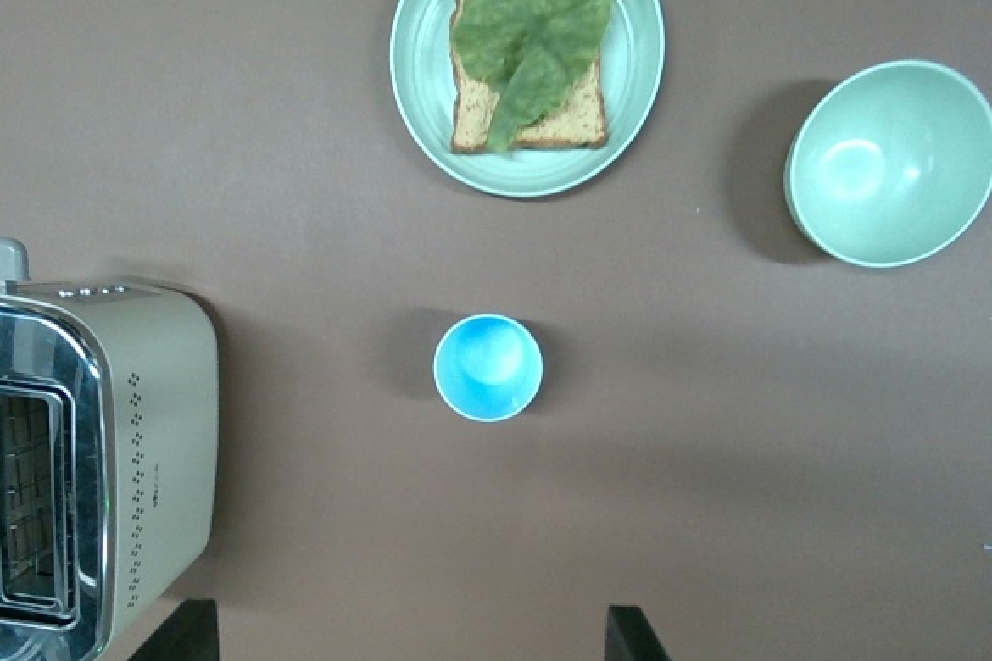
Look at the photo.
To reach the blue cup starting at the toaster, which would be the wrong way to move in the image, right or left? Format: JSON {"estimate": "left"}
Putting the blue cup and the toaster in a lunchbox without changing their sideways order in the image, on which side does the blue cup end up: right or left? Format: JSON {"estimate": "right"}
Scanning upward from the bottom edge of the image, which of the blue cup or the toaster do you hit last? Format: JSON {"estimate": "the blue cup"}
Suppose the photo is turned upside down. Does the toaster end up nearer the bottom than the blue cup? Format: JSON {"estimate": "no"}
